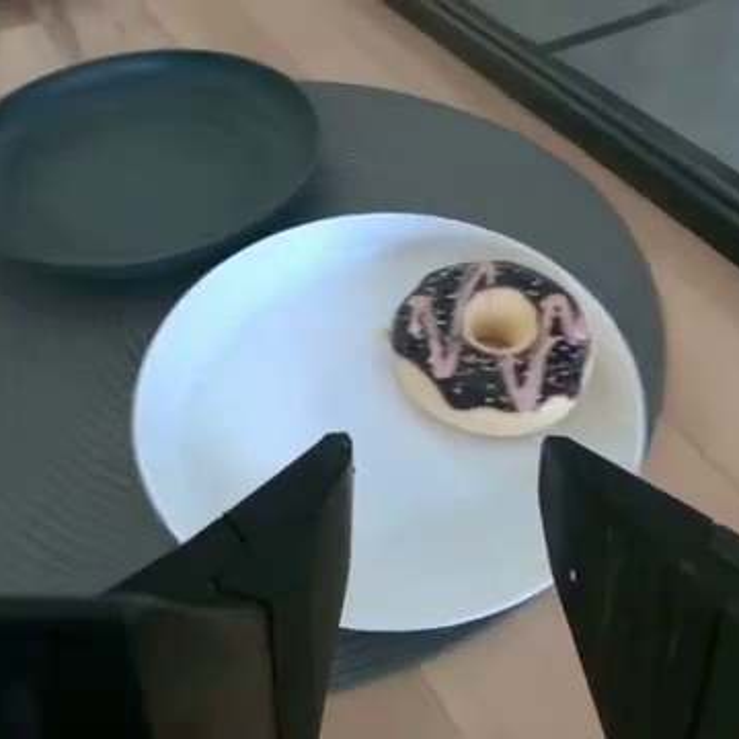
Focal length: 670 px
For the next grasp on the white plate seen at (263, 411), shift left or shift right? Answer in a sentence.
From the hand's current position, the white plate seen at (263, 411) is to the left.
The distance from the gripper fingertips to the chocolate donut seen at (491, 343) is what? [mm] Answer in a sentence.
From the fingertips, the distance to the chocolate donut seen at (491, 343) comes to 164 millimetres.
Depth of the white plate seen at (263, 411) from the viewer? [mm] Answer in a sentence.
The white plate seen at (263, 411) has a depth from the camera of 266 millimetres.
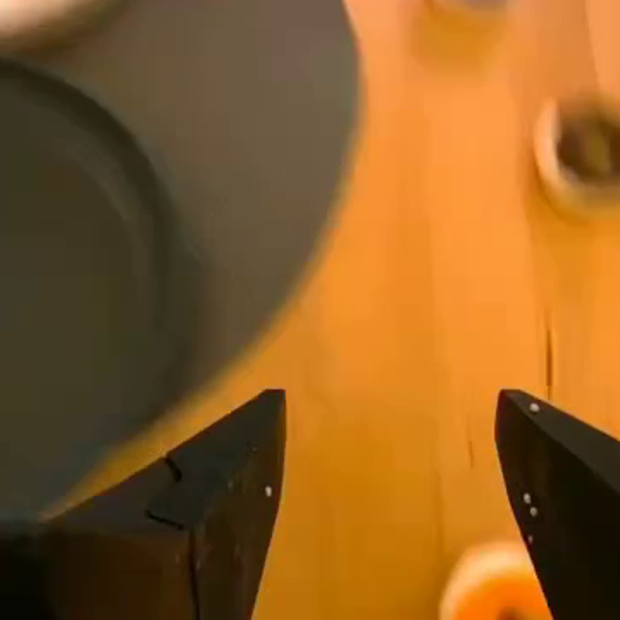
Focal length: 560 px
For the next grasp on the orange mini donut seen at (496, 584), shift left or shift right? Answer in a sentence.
From the hand's current position, the orange mini donut seen at (496, 584) is to the right.
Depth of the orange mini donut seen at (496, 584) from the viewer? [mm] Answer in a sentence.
The orange mini donut seen at (496, 584) has a depth from the camera of 201 millimetres.
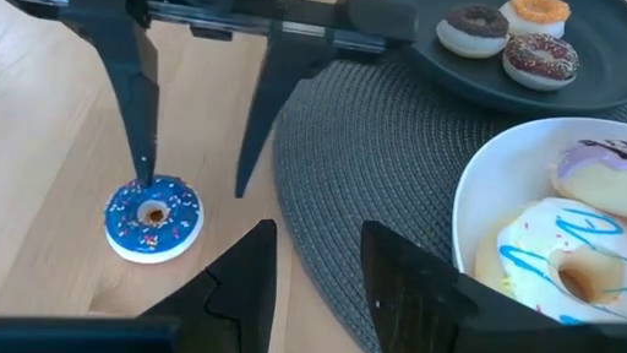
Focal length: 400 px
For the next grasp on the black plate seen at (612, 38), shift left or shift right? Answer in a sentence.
From the hand's current position, the black plate seen at (612, 38) is to the right.
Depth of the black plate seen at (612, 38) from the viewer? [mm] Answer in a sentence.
The black plate seen at (612, 38) has a depth from the camera of 293 millimetres.
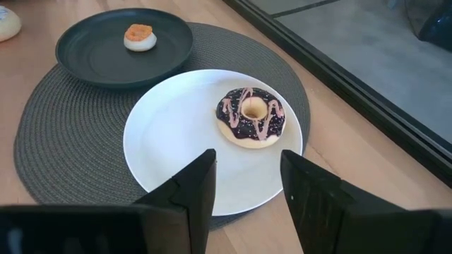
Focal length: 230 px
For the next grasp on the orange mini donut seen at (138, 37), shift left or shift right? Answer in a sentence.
From the hand's current position, the orange mini donut seen at (138, 37) is to the left.
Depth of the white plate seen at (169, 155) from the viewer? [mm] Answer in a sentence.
The white plate seen at (169, 155) has a depth from the camera of 245 millimetres.
